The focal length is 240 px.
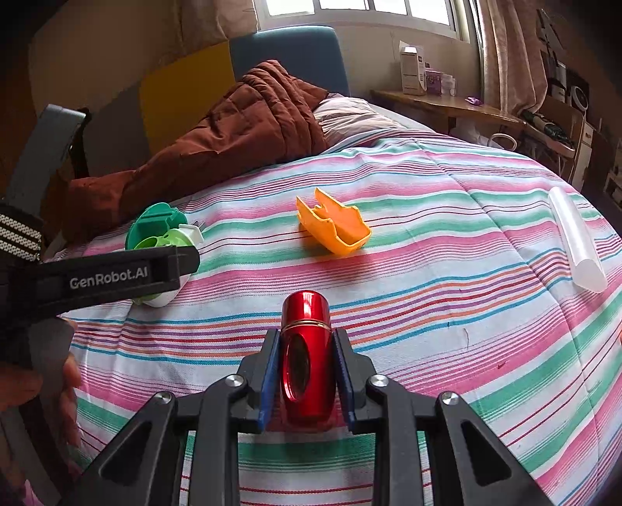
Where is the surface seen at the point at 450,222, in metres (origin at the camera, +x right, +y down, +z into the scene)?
(0.126, -0.042, 0.176)

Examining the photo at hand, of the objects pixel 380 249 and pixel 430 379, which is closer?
pixel 430 379

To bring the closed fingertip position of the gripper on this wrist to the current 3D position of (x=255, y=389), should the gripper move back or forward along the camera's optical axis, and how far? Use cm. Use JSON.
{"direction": "back", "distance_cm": 5.5}

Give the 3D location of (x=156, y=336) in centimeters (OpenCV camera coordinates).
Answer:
(-10.8, 4.7, 14.3)

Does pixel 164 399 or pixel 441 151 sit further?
pixel 441 151

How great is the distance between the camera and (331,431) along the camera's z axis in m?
0.093

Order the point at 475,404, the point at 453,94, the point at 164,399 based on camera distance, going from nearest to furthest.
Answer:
the point at 164,399
the point at 475,404
the point at 453,94

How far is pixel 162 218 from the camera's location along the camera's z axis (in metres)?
0.191

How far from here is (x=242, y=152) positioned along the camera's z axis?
285 millimetres

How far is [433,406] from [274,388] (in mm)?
63

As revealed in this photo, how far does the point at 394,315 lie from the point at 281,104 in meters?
0.359

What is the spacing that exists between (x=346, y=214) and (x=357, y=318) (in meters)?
0.074

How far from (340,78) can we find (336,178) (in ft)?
2.221

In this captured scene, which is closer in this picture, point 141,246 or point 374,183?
point 141,246

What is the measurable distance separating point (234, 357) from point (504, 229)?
0.244 meters

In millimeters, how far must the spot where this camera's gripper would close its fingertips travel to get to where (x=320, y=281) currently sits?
43

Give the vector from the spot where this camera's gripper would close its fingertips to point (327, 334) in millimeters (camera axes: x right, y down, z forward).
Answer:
(10, -7, -18)

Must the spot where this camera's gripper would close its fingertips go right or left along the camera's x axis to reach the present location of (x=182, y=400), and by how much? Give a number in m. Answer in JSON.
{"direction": "left", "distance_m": 0.046}

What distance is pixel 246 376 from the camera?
8.2 centimetres

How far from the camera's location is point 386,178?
0.234m

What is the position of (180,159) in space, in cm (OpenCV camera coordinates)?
(-16.9, -15.1, 26.4)

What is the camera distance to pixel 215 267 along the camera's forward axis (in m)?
0.183

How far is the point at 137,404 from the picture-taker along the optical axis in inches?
4.20

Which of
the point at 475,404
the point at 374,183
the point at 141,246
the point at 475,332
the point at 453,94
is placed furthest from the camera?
the point at 453,94

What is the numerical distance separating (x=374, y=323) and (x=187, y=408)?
0.344 feet

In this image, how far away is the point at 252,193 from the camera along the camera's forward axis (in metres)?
0.258

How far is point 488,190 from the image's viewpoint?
0.204 metres
